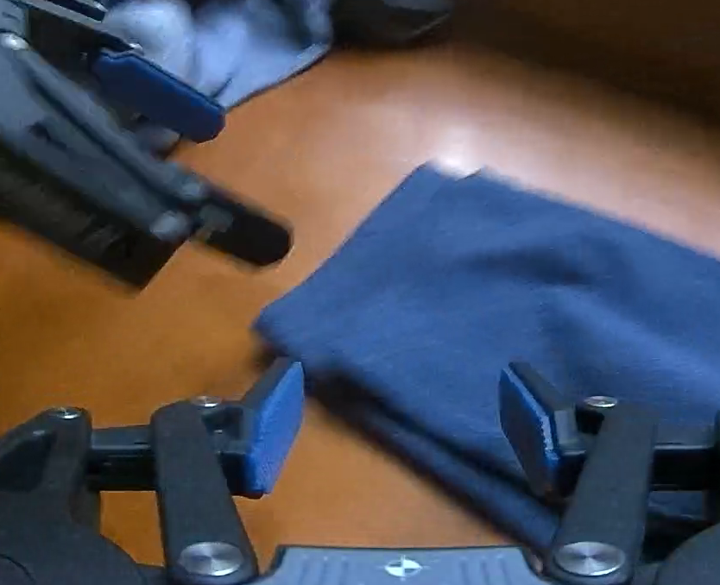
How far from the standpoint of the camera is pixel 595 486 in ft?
0.241

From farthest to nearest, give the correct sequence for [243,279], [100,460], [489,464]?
[243,279] → [489,464] → [100,460]

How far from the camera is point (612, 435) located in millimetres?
87

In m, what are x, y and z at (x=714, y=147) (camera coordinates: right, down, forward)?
(0.163, -0.064, 0.261)

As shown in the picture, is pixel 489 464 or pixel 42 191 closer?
pixel 42 191

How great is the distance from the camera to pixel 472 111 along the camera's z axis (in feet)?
0.995

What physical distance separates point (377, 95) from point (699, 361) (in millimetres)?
216

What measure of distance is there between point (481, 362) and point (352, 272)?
6.0 centimetres

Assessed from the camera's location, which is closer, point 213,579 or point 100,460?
point 213,579

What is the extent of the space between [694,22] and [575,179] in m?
0.119

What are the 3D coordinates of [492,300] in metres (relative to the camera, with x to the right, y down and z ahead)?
(0.043, 0.003, 0.210)

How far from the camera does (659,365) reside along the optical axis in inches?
6.90

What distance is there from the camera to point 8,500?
0.221 feet

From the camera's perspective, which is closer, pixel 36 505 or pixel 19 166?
pixel 36 505

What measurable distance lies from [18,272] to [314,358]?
15.6 centimetres

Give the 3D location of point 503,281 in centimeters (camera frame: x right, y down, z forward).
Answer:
(4.8, -0.3, 21.5)

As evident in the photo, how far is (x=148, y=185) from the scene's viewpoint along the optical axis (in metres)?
0.137

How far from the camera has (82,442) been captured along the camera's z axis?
85mm

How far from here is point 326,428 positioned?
19.1cm

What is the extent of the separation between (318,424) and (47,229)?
0.330 ft

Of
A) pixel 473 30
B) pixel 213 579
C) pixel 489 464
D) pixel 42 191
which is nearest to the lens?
pixel 213 579

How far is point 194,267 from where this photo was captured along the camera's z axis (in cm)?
25.1

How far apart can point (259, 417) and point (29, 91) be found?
0.278 ft
